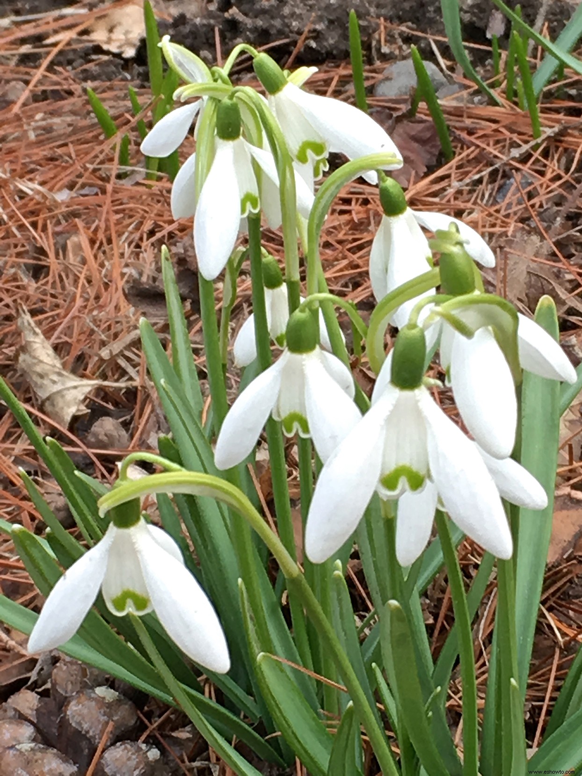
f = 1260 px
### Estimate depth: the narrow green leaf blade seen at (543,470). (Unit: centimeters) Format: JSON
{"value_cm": 20.2}

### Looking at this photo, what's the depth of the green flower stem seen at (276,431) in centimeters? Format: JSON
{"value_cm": 18.7}

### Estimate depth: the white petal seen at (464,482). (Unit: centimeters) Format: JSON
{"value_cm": 14.1}

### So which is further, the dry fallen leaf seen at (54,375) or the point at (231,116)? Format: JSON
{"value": "dry fallen leaf seen at (54,375)"}

